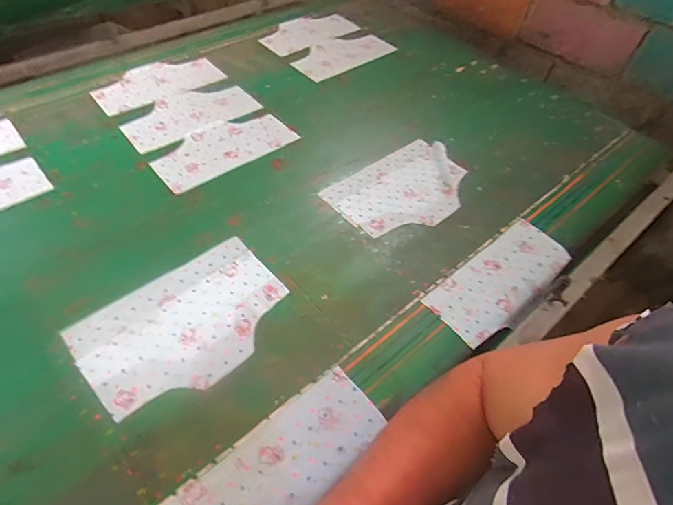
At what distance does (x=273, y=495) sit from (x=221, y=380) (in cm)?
17.9

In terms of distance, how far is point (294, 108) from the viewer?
112.5 centimetres

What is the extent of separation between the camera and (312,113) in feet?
3.662

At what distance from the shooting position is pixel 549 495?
0.804 feet

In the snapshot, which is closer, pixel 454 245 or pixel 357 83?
pixel 454 245

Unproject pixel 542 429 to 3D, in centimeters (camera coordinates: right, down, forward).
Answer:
(13.0, 11.2, 27.4)

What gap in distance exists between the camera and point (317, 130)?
1.077 meters

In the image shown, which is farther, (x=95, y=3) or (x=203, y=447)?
(x=95, y=3)

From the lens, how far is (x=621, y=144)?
1.149 meters

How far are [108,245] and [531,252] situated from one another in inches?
32.30

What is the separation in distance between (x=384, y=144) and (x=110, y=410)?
0.839 m

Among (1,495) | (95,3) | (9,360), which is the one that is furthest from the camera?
(95,3)

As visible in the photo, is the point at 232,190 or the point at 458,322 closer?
the point at 458,322

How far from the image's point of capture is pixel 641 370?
228 millimetres

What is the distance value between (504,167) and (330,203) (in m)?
0.460

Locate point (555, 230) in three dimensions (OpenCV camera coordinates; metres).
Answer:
(0.507, -0.050, 1.010)

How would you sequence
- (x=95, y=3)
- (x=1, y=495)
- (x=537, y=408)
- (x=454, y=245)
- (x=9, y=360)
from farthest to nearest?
(x=95, y=3)
(x=454, y=245)
(x=9, y=360)
(x=1, y=495)
(x=537, y=408)

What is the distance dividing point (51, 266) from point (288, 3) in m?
1.238

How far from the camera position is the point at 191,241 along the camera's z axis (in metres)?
0.817

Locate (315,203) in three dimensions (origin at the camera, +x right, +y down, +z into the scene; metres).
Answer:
(-0.044, -0.103, 0.898)

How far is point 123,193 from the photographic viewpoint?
87.8 centimetres

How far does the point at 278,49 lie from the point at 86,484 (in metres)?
1.201

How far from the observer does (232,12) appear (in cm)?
150.7
